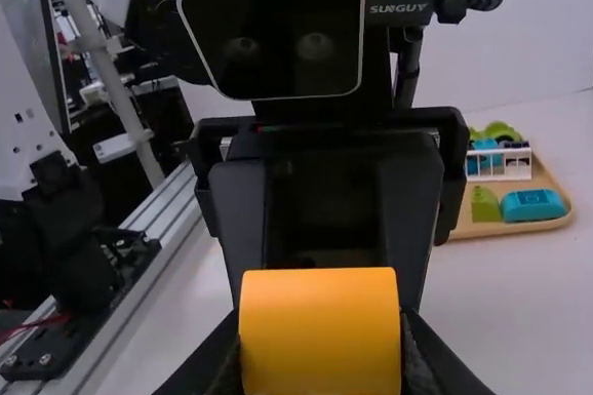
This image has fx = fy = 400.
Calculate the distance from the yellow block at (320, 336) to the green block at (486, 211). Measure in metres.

0.427 m

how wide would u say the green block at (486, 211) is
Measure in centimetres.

3.1 cm

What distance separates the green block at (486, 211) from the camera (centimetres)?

45.9 cm

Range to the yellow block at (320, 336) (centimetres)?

7.8 cm

